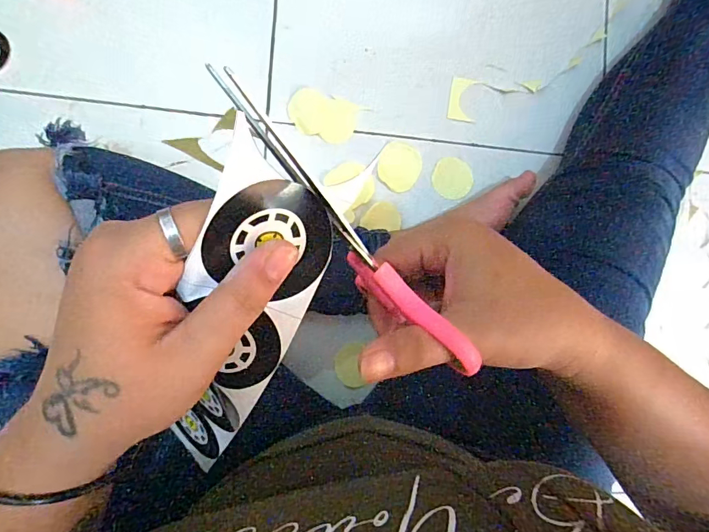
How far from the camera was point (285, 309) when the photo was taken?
176 millimetres

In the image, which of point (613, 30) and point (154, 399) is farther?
point (613, 30)

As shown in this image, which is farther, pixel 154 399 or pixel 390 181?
pixel 390 181

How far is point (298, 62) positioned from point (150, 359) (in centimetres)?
42.4

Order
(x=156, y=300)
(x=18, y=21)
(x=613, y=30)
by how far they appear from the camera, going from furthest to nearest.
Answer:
(x=613, y=30) > (x=18, y=21) > (x=156, y=300)

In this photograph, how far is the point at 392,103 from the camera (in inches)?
19.74

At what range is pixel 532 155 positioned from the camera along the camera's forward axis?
1.704 ft

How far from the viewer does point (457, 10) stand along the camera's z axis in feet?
1.678

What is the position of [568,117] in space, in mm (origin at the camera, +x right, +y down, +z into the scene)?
(256, -178, 528)

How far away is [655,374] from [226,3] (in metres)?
0.519

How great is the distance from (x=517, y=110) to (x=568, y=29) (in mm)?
122

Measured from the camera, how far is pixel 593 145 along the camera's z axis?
448 mm

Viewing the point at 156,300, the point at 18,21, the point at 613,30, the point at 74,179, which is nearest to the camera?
the point at 156,300

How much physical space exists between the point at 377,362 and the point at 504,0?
52.5 cm

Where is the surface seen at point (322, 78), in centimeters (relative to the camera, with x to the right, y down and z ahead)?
(-3.5, -20.8, 49.0)

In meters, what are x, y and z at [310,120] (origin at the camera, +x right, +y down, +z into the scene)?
(-0.049, -0.160, 0.485)

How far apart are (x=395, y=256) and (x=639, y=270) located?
0.918 ft

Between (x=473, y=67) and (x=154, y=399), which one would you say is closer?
(x=154, y=399)

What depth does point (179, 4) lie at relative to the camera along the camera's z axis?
47.4cm

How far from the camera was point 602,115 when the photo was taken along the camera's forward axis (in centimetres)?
46.0

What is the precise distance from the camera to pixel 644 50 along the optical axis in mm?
471

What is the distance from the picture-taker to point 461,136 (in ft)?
1.676

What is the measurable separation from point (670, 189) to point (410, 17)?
12.89 inches
